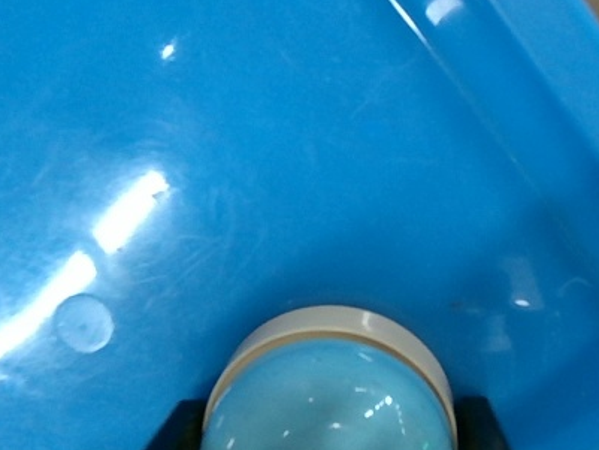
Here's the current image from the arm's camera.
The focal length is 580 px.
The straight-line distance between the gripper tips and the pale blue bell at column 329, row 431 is 2.2 inches.
